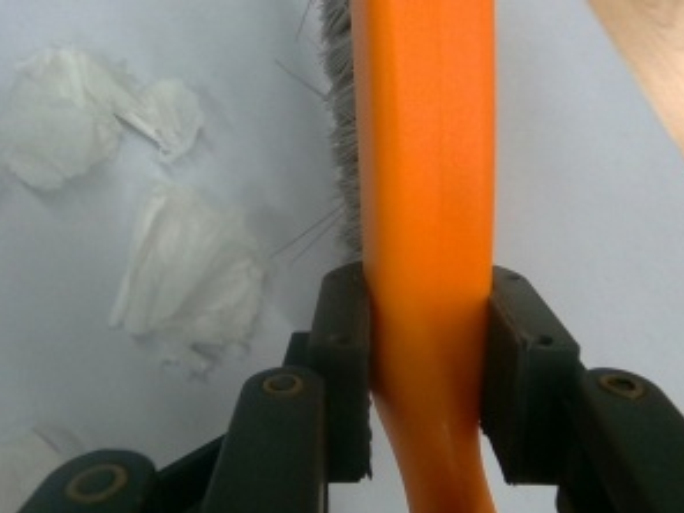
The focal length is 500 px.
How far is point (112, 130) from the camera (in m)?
0.154
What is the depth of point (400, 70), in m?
0.080
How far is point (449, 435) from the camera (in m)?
0.091
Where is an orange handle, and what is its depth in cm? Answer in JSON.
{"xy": [421, 40], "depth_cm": 7.9}
